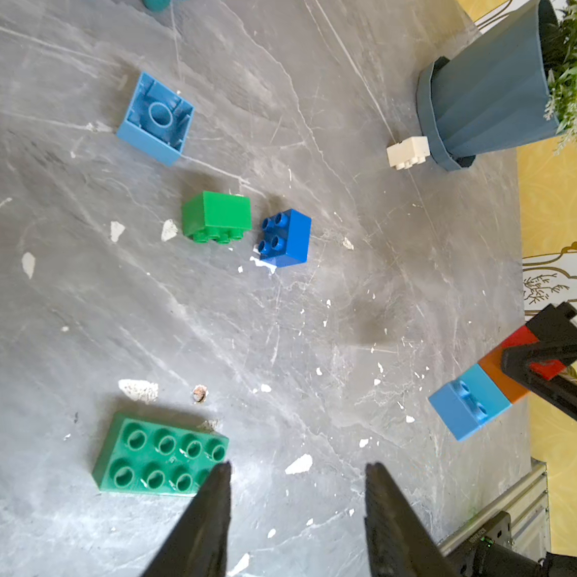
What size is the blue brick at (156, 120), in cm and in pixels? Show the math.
True size ≈ 3.6 cm
Endpoints: (140, 149), (174, 92)
Size in the image = √((174 − 140)² + (149 − 92)²) = 66 px
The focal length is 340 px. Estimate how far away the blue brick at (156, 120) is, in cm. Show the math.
Depth = focal length × true size ÷ size in the image = 340 × 3.6 ÷ 66 = 18.5 cm
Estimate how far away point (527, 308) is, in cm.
68.9
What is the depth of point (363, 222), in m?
0.336
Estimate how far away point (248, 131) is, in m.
0.253
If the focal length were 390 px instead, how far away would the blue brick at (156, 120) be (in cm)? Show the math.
Depth = focal length × true size ÷ size in the image = 390 × 3.6 ÷ 66 = 21.3 cm
